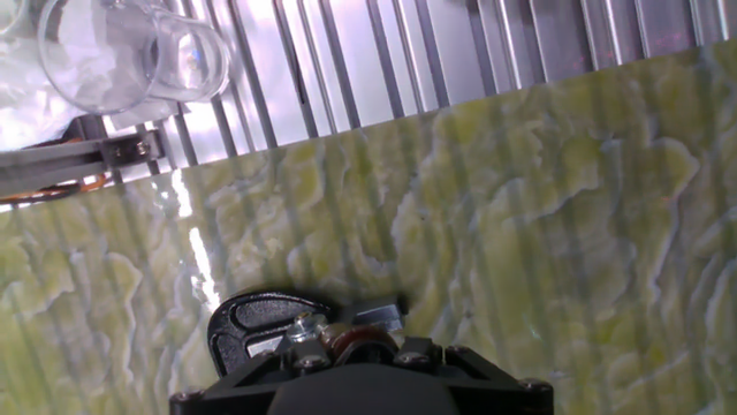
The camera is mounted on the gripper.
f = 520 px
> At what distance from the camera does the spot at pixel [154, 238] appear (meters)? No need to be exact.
About 0.51 meters.
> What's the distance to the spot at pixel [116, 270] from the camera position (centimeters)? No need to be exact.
Close to 53 centimeters.
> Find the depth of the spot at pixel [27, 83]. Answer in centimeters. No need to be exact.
47 centimeters or so.
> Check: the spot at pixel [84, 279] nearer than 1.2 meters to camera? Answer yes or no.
Yes.
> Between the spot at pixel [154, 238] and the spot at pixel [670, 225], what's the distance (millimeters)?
It's about 470 millimeters.
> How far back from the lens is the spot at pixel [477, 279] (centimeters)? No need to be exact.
Around 47 centimeters.
